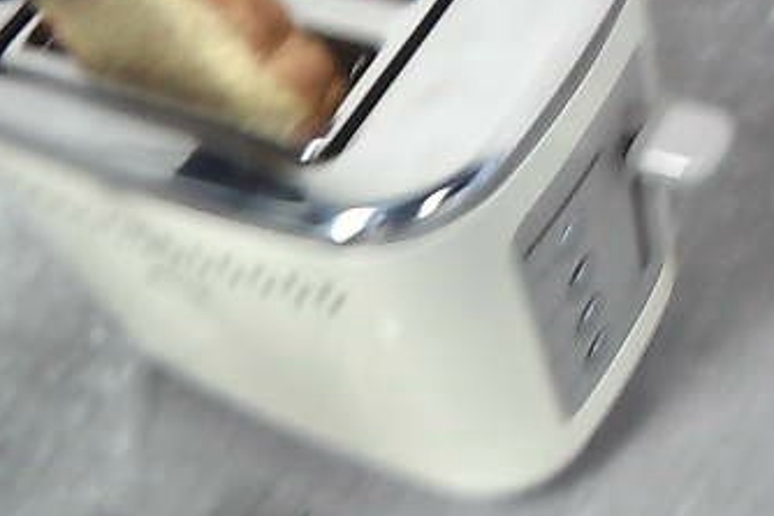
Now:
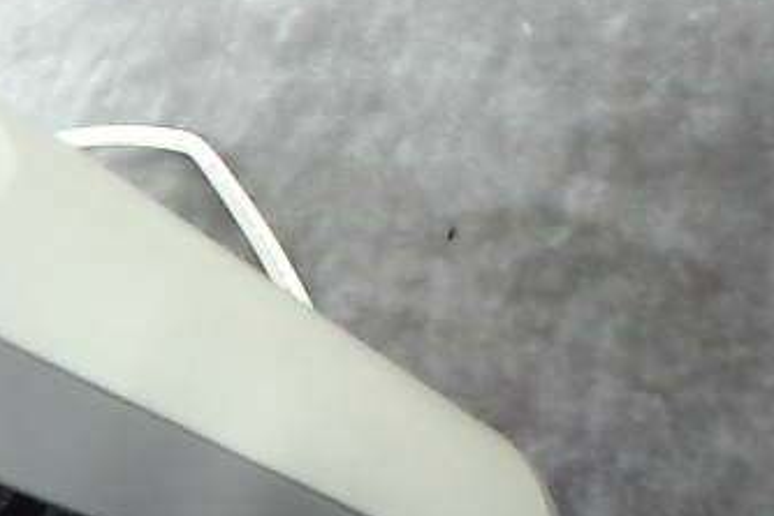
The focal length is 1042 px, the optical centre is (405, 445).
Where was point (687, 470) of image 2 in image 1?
[720, 267]
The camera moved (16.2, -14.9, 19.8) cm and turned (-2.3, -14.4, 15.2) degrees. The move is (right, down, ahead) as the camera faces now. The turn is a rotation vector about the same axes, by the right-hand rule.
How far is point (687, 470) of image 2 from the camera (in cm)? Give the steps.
Same point in image 1: (720, 267)
Lens distortion: small
Without the rotation = (720, 267) rotated by (2.3, 14.4, -15.2) degrees = (964, 78)
Shift in y = 78 - 470 = -392 px
Pixels from centre = 78 - 445 = -367 px
Depth = (focal length * move down - pixels from centre * move ahead) / shift = (1042 * (-14.9) - (-367) * 19.8) / (-392) = (-15525.8 - (-7266.6)) / (-392) = -8259.2 / (-392) = 21.1 cm
